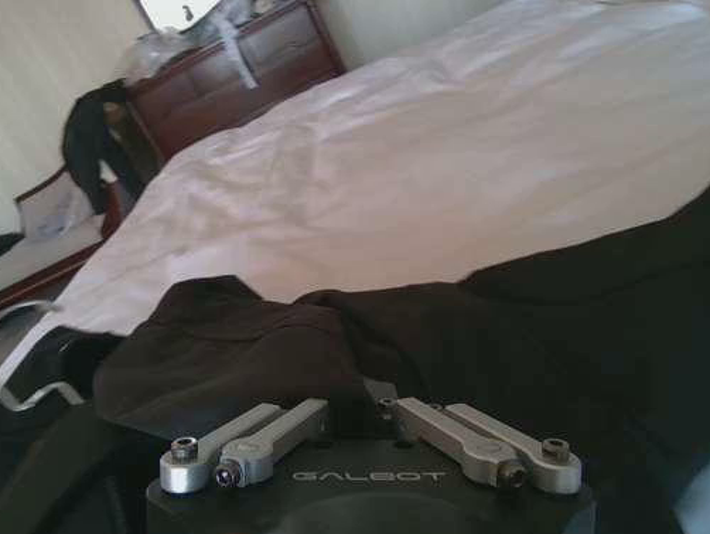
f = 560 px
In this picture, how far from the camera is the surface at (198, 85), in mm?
2962 mm
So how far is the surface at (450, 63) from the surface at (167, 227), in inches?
25.4 in
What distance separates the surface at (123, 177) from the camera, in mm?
2795 mm
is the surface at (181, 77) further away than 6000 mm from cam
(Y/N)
N
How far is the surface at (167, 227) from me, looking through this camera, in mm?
990 mm
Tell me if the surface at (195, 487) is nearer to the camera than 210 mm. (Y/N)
Y
